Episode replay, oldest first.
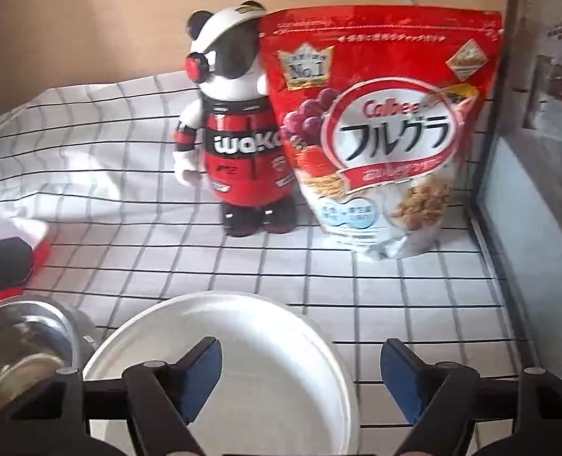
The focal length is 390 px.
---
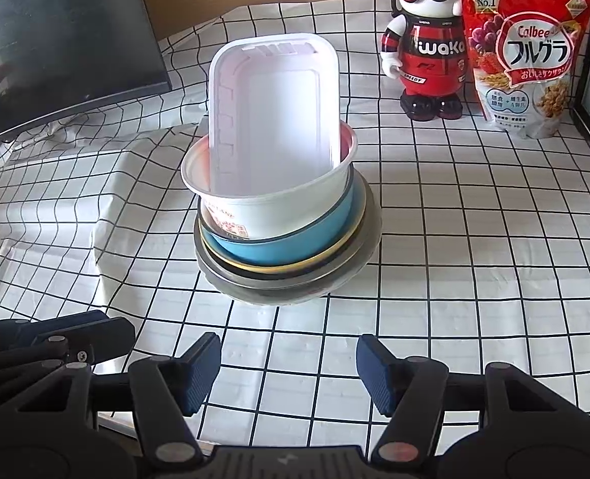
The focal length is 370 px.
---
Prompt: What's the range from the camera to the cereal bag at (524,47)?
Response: ~15.0 inches

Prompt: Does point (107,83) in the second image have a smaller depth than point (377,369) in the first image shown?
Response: no

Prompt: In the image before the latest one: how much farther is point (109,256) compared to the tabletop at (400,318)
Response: ~3.5 inches

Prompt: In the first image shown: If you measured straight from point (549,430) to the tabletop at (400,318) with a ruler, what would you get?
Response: ~12.0 inches

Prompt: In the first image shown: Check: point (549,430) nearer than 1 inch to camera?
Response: no

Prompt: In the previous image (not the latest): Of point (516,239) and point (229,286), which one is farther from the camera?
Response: point (229,286)

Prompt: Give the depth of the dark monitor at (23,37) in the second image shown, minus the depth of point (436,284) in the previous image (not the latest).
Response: 3.3 inches

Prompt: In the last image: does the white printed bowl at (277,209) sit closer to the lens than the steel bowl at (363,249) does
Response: yes

